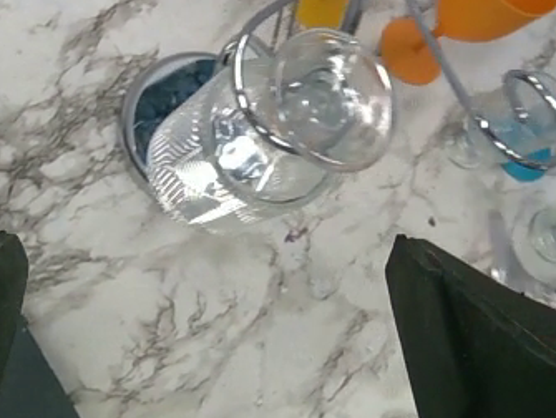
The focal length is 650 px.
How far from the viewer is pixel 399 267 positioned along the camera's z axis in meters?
0.156

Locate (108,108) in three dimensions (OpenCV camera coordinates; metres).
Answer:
(-0.147, -0.087, 0.554)

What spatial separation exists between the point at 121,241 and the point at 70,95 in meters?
0.133

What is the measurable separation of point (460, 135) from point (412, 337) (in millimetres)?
574

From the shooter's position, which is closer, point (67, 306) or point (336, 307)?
point (67, 306)

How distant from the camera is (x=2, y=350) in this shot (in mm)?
138

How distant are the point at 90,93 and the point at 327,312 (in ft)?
0.934

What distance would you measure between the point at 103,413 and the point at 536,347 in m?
0.473

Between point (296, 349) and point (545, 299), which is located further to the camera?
point (545, 299)

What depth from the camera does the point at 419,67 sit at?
67.1 centimetres

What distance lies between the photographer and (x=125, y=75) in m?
0.565

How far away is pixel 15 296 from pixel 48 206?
1.294 feet

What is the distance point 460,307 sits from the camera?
113 mm

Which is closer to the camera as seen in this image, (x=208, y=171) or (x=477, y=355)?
(x=477, y=355)

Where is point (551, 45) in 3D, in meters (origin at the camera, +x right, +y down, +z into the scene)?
(0.316, -0.189, 0.760)

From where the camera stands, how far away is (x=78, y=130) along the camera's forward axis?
540 mm

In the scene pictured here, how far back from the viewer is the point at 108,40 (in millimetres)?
566

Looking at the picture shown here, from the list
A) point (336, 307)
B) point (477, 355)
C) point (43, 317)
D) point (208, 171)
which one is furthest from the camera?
point (336, 307)

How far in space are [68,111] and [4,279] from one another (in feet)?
1.415

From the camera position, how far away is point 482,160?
68.9cm

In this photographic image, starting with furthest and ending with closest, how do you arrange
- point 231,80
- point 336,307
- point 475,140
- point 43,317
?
point 475,140 > point 336,307 > point 43,317 > point 231,80

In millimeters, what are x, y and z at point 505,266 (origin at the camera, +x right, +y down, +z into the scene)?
(228, 57, 675)

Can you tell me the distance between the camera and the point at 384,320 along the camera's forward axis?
24.05 inches
